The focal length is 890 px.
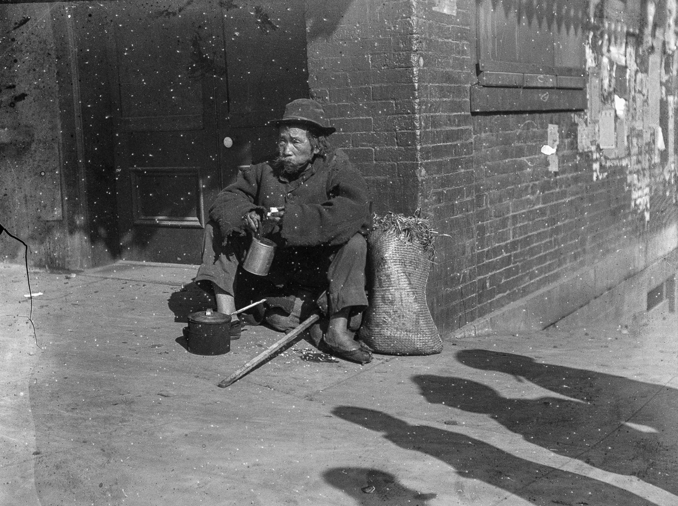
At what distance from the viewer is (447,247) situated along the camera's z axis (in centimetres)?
621

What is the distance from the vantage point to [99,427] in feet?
13.6

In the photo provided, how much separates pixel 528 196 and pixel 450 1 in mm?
2226

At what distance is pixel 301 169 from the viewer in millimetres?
5641

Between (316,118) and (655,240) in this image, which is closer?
(316,118)

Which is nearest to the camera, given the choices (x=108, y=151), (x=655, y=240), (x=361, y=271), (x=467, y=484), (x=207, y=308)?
(x=467, y=484)

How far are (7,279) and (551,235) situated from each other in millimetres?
4921

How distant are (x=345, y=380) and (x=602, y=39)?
243 inches

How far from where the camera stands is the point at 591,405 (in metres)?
4.75

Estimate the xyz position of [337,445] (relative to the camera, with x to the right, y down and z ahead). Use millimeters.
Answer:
(-6, 866, 4008)

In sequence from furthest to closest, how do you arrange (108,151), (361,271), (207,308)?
(108,151), (207,308), (361,271)

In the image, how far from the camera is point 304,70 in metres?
7.07

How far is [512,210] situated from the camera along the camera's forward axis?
291 inches

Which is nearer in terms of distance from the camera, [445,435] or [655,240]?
[445,435]

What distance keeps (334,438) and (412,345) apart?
1593 millimetres

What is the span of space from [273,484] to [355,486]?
1.09ft

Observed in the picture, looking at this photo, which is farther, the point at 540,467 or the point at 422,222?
the point at 422,222

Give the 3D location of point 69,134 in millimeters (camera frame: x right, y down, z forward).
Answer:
(-2329, -1024, 7703)

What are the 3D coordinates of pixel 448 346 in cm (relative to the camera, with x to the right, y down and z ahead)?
(75, 64, 607)

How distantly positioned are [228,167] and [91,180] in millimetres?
1284

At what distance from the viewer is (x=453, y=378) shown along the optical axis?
519 cm

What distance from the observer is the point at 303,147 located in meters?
5.57

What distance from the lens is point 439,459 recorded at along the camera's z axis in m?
3.85
